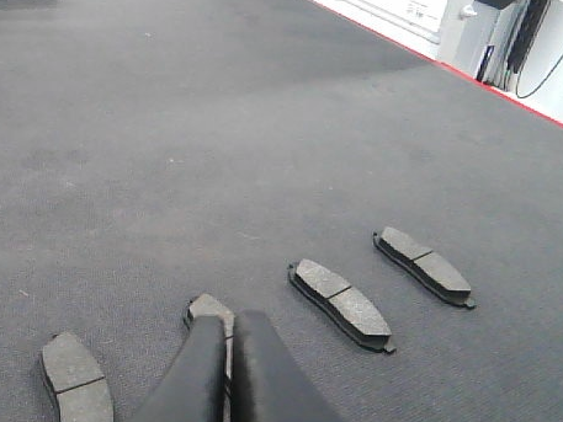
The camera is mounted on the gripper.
Which sits in front relative to the camera, the point at <166, 340> or the point at <158, 244>?
the point at <166, 340>

Does the gap between the lens and the point at <381, 337> exceed 8in?
yes

please estimate depth for the point at <434, 6>
~44.6in

